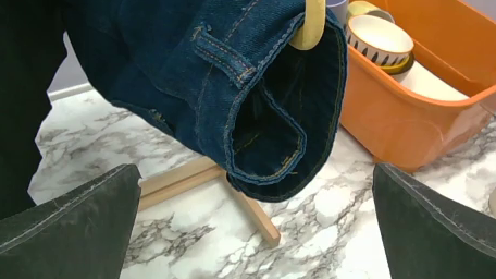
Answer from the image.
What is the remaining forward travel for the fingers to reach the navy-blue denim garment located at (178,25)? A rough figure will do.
0.13 meters
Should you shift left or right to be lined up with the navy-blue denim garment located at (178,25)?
left
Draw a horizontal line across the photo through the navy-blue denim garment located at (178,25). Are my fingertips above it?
no
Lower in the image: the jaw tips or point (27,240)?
point (27,240)
